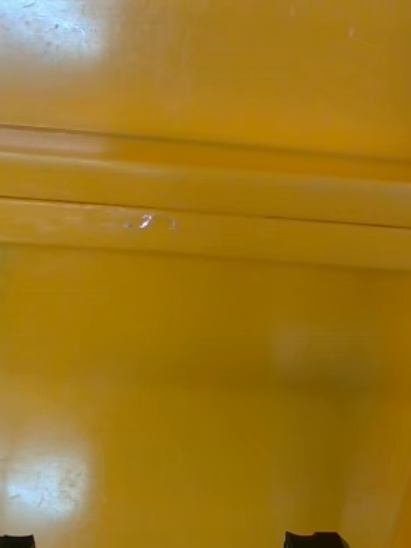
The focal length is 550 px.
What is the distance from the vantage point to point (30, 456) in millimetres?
275

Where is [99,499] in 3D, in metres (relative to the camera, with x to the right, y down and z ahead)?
(-0.056, 0.121, 0.287)

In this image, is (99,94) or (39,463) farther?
(39,463)

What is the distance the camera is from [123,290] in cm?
25.6

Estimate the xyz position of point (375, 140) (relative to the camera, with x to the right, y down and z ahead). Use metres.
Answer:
(0.075, -0.059, 0.252)

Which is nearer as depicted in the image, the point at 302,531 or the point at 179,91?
the point at 179,91

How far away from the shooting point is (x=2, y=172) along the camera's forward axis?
0.178 metres

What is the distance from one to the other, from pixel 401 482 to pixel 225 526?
0.328ft

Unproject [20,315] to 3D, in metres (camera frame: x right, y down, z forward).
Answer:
(-0.087, 0.020, 0.253)

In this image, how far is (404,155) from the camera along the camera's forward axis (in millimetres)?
256

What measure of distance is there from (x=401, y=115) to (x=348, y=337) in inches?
4.18

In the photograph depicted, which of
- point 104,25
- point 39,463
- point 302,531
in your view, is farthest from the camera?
point 302,531

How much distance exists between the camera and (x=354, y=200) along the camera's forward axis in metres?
0.193

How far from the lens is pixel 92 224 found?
187 millimetres

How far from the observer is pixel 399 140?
25.3cm

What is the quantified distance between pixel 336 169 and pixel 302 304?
7.2 cm

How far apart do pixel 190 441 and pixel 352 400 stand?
0.284 feet

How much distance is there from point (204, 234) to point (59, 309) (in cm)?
9.7

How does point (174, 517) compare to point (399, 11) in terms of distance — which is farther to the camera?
point (174, 517)

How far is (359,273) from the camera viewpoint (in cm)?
26.8

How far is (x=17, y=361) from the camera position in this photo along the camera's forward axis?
0.260 m

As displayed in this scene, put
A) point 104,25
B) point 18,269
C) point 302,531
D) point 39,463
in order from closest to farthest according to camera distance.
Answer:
point 104,25
point 18,269
point 39,463
point 302,531

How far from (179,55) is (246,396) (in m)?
0.164
